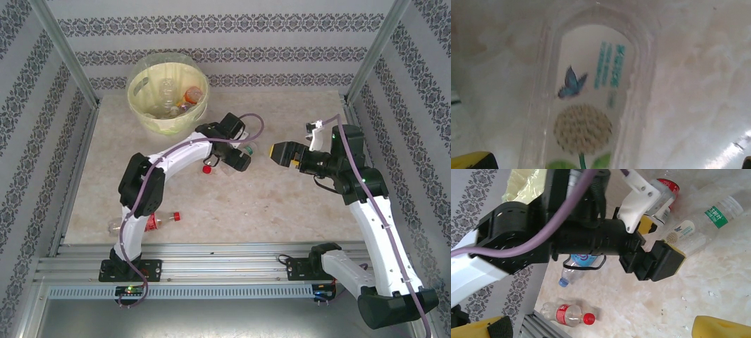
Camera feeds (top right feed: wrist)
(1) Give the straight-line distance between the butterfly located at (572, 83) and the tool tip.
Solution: 3.9cm
